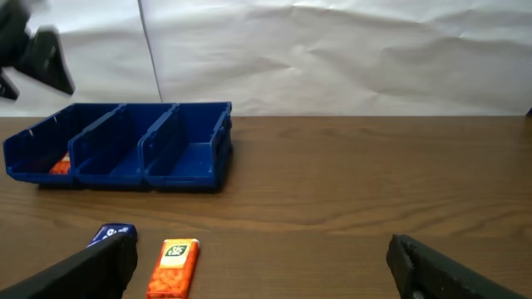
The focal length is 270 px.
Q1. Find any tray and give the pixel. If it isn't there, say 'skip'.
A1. (186, 162)

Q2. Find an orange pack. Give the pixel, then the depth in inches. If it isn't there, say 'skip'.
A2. (173, 257), 10.8 inches

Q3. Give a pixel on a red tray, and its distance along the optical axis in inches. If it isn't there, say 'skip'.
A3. skip

